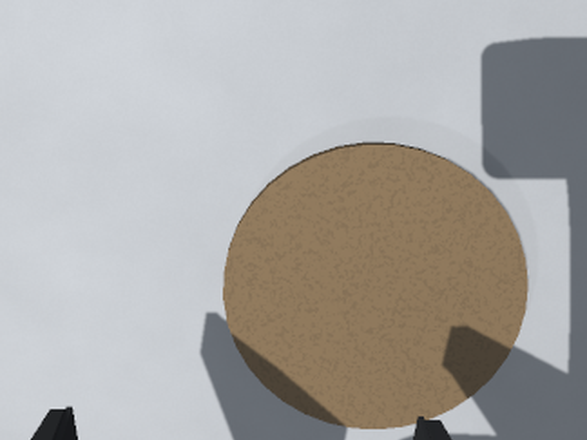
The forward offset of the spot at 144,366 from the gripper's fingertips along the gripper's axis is 0.052 metres.
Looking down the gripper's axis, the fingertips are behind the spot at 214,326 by 0.056 metres.
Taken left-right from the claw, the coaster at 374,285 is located 0.038 metres right.
